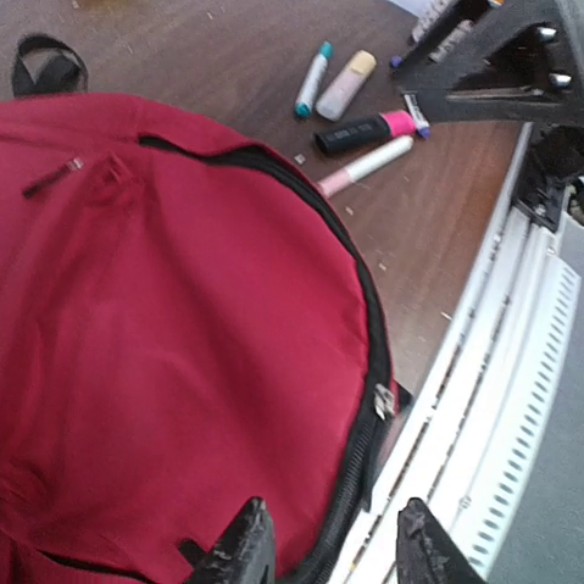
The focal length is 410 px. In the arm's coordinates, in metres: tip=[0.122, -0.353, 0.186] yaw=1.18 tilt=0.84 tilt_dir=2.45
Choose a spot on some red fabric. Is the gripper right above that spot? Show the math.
Red fabric: pixel (148, 331)
Going straight down, the gripper lands at: (271, 487)
Error right in the image ≈ -0.070 m
Error up in the image ≈ 0.080 m
Image right, in the arm's axes = (cos(yaw), sin(yaw)) = (cos(1.18), sin(1.18)) = (0.381, 0.925)
Image up, in the arm's axes = (-sin(yaw), cos(yaw)) = (-0.925, 0.381)
Move = error right * image right + error up * image up = -0.070 * (0.381, 0.925) + 0.080 * (-0.925, 0.381) = (-0.101, -0.034) m
New position = tip + move = (0.122, -0.353) + (-0.101, -0.034) = (0.021, -0.387) m
Distance to move = sqrt((-0.101)^2 + (-0.034)^2) = 0.107 m
Lined up (within 0.02 m)? 0.107 >= 0.02, so no
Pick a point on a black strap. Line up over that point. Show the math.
Black strap: pixel (65, 74)
Going straight down, the gripper lands at: (271, 487)
Error right in the image ≈ -0.193 m
Error up in the image ≈ 0.283 m
Image right, in the arm's axes = (cos(yaw), sin(yaw)) = (cos(1.18), sin(1.18)) = (0.381, 0.925)
Image up, in the arm's axes = (-sin(yaw), cos(yaw)) = (-0.925, 0.381)
Move = error right * image right + error up * image up = -0.193 * (0.381, 0.925) + 0.283 * (-0.925, 0.381) = (-0.335, -0.071) m
New position = tip + move = (0.122, -0.353) + (-0.335, -0.071) = (-0.213, -0.424) m
Distance to move = sqrt((-0.335)^2 + (-0.071)^2) = 0.342 m
Lined up already (within 0.02 m)? 0.342 >= 0.02, so no
